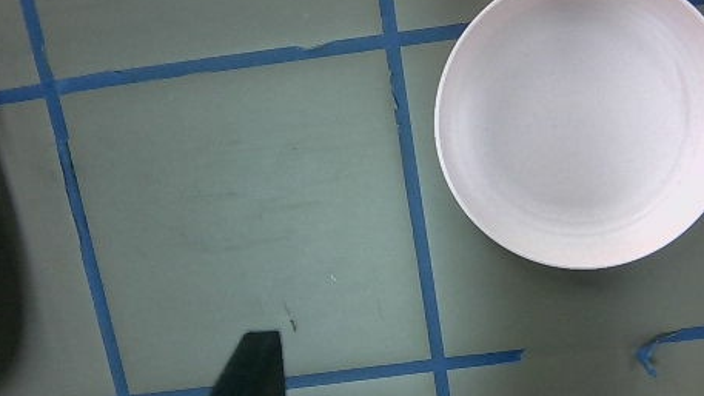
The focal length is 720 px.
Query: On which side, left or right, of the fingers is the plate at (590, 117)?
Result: right
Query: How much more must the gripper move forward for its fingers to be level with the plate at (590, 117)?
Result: 0.339 metres
